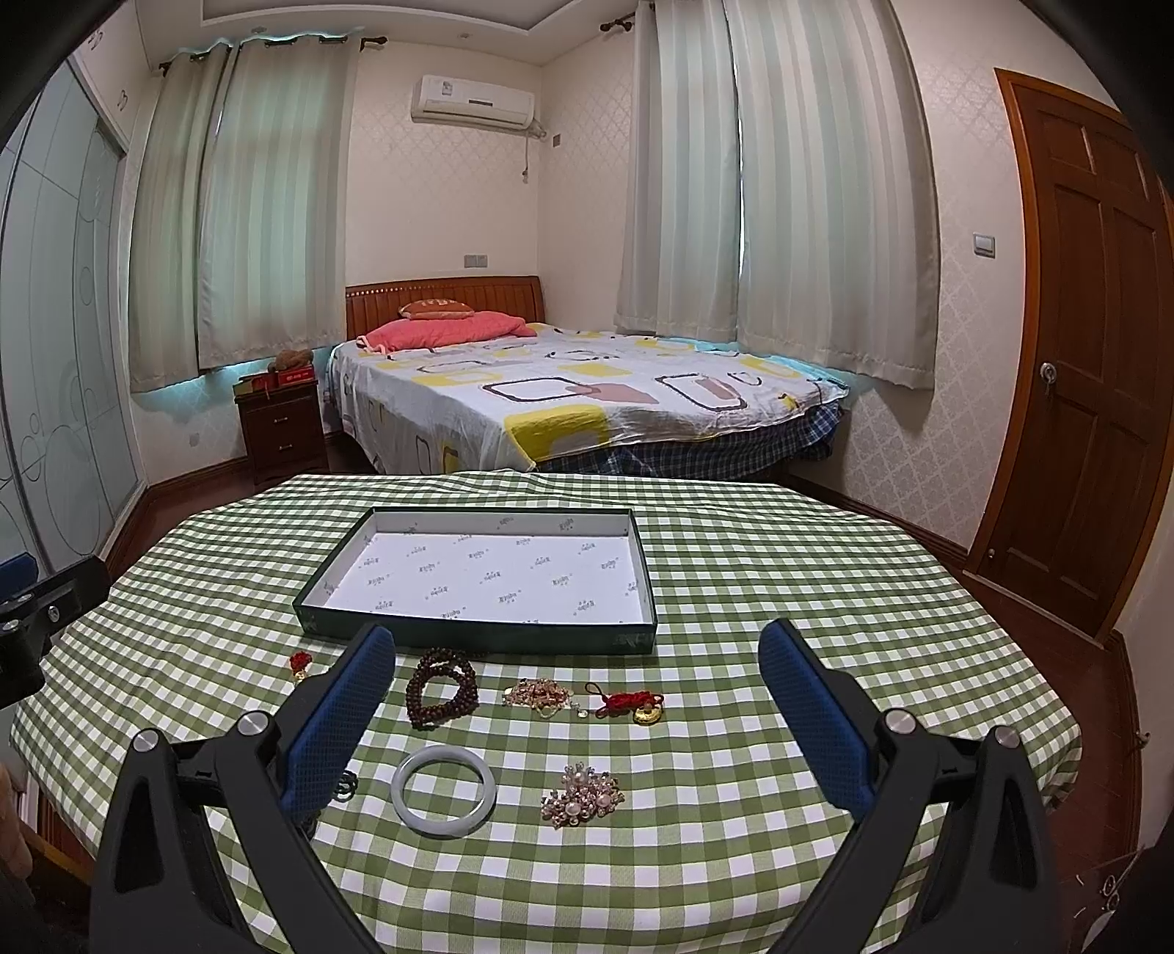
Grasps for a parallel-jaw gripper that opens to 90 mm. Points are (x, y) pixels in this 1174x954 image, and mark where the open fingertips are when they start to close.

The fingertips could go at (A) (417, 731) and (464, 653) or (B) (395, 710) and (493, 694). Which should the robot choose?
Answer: B

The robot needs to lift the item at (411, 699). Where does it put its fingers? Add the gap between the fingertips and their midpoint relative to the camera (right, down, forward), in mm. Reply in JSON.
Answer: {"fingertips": [[388, 694], [497, 683]], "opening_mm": 88, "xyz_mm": [-102, 145, 318]}

